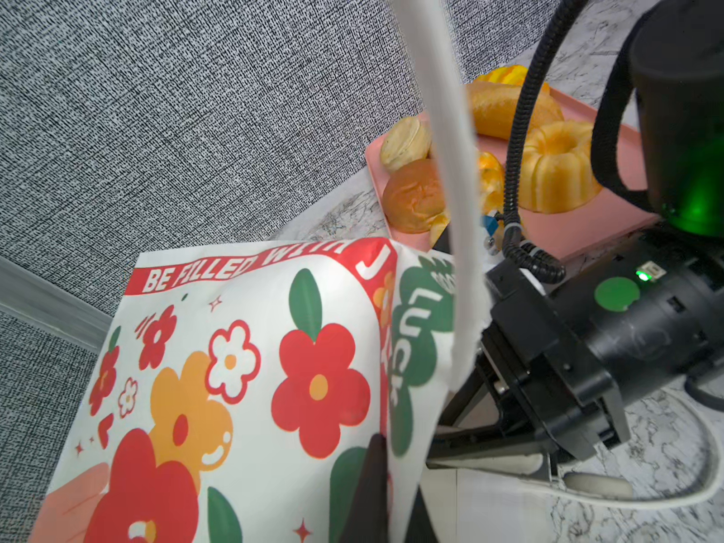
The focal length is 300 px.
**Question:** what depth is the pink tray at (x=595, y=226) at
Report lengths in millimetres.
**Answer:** around 258 millimetres

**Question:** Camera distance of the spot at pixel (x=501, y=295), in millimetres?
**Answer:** around 132 millimetres

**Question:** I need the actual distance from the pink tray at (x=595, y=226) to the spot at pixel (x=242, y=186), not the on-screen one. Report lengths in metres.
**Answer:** around 0.499 metres

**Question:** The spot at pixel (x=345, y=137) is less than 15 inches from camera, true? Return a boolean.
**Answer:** false

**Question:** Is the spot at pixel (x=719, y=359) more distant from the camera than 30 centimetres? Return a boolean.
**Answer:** false

